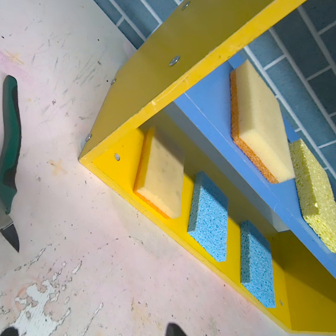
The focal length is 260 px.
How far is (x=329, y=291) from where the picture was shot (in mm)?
552

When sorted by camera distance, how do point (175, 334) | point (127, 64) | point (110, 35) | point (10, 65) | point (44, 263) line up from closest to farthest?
point (175, 334) → point (44, 263) → point (10, 65) → point (127, 64) → point (110, 35)

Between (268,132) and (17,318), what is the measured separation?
10.84 inches

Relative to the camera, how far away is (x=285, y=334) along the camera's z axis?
0.551 metres

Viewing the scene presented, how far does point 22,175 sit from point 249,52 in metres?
0.468

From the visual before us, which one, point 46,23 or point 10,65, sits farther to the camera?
point 46,23

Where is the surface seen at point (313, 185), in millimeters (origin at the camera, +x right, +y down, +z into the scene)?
(159, 21, 363)

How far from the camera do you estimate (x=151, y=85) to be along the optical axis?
259 mm

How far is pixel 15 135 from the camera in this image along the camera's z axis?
0.221 metres

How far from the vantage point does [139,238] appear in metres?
0.333

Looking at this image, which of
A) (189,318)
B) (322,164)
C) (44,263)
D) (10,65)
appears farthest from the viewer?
(322,164)

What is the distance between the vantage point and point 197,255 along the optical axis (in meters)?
0.407

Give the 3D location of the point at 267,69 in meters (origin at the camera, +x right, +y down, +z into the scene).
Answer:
(0.169, -0.167, 0.568)

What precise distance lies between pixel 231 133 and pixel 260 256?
324 millimetres

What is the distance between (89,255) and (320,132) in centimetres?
56.1

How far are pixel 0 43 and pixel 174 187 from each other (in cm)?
27.9

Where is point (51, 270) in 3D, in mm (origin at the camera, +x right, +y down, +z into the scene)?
(-109, 92, 220)

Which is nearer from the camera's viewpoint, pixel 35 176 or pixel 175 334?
pixel 175 334

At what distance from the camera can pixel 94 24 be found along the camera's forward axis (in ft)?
1.421

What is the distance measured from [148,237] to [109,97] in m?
0.191

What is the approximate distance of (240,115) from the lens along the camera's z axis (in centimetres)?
28.0

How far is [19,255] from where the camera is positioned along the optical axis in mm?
201

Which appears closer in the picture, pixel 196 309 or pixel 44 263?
pixel 44 263
